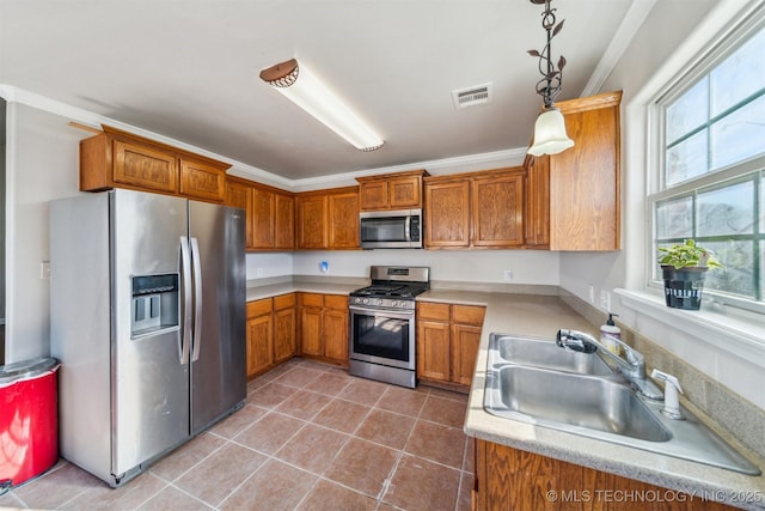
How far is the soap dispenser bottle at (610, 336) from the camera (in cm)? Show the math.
Edge pixels: (611, 312), (611, 352)
Actual span ≈ 18.4 cm
Span in pixels = 352 - 312 = 40 px
Focal length ≈ 270 px
Depth = focal length × actual span / span in pixels = 270 × 18.4 / 40 = 124.2 cm
